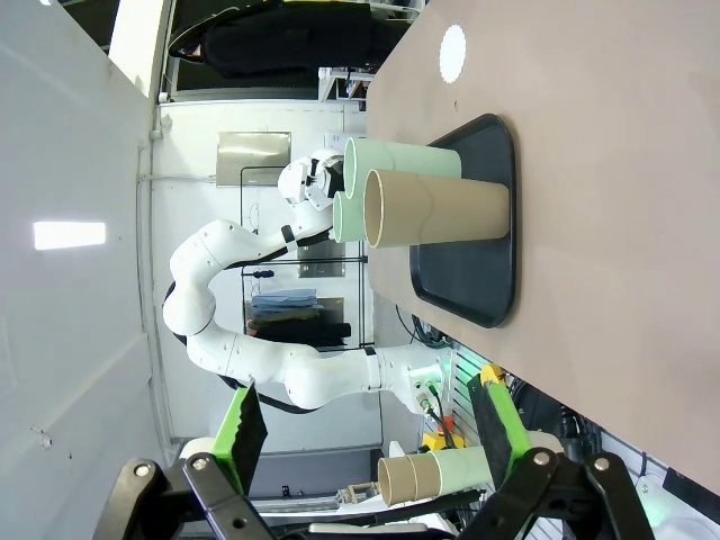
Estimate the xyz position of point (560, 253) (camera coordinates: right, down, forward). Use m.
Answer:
(0.192, -0.028, 0.364)

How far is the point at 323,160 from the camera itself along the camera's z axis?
2.659 feet

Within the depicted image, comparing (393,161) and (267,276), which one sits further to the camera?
(267,276)

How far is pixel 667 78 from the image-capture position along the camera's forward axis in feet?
0.690

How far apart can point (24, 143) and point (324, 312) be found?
11.184 feet

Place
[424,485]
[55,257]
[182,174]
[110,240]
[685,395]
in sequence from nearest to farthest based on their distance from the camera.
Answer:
[685,395] → [424,485] → [55,257] → [110,240] → [182,174]

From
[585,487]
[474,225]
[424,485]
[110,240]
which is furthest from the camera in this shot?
[110,240]

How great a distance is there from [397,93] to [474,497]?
824 millimetres

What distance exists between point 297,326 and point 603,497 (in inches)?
173.94

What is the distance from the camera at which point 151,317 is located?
407.9 cm

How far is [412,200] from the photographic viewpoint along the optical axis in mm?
402

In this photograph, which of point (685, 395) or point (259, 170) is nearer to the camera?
point (685, 395)

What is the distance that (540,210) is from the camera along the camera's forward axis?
1.289 ft

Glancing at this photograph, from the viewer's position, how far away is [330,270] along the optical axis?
449.4 cm

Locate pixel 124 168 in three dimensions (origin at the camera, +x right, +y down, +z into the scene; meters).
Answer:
(-2.271, -1.096, 3.362)

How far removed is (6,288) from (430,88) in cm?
219.5

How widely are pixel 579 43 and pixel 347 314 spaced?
4.322 metres

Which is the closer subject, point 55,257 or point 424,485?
point 424,485

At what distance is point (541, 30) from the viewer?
343mm

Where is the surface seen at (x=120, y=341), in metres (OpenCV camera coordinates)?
(-2.178, 0.530, 3.244)

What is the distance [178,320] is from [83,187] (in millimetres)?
2475

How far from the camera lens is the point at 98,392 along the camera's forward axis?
8.586 ft

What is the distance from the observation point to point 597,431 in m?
0.453
